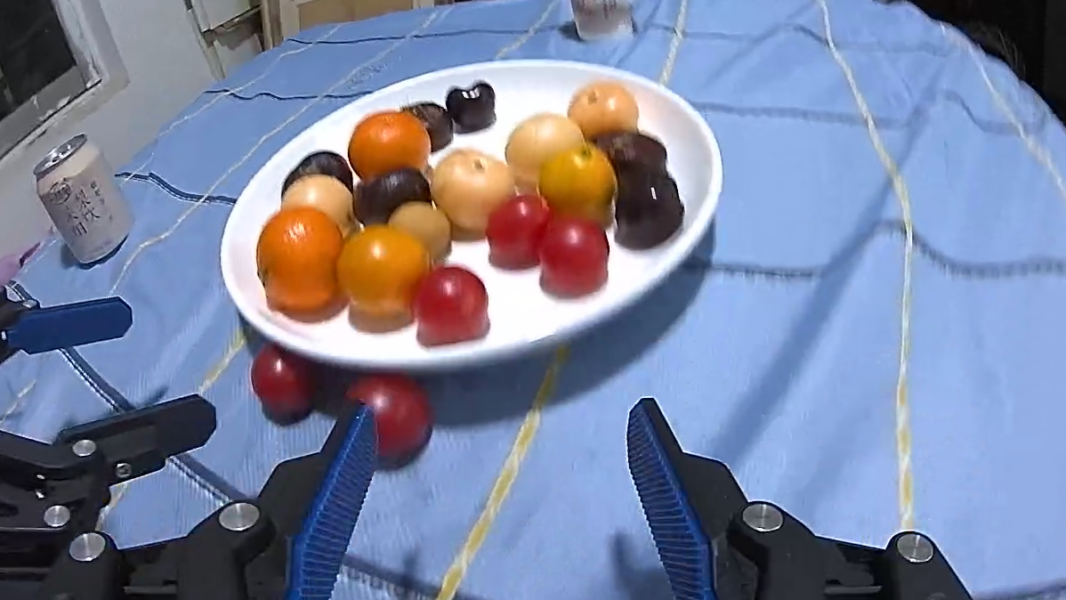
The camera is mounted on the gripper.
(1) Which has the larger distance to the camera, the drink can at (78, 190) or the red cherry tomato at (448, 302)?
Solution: the drink can
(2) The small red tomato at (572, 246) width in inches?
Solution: around 1 inch
